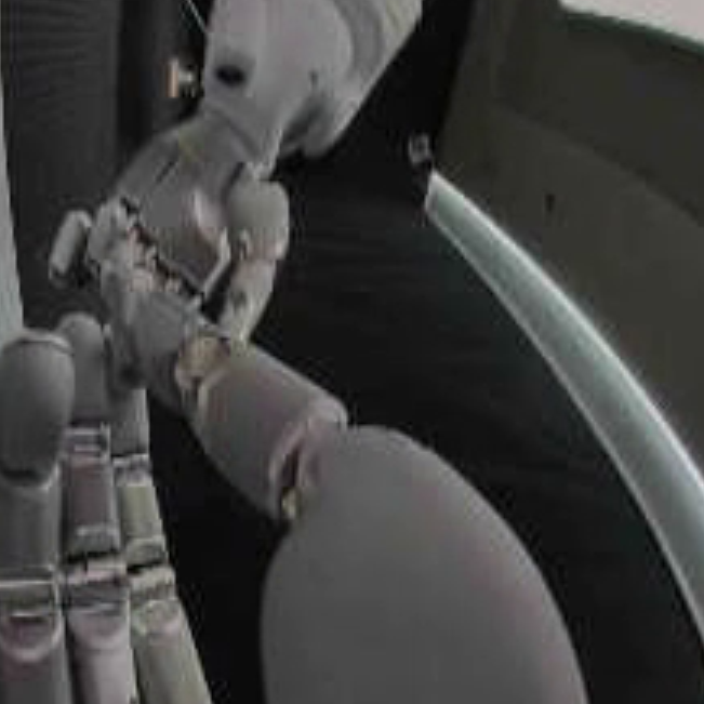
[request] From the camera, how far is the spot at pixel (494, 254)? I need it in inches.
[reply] 97.2 in
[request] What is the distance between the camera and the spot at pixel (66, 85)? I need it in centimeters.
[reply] 36.0 cm
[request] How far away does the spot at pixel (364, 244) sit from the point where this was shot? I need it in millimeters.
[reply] 2288 mm
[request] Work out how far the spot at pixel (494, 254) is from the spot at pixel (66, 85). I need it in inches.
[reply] 93.5 in
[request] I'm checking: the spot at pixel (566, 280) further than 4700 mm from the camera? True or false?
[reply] false
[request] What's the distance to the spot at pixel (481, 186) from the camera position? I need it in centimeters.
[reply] 268.4 cm
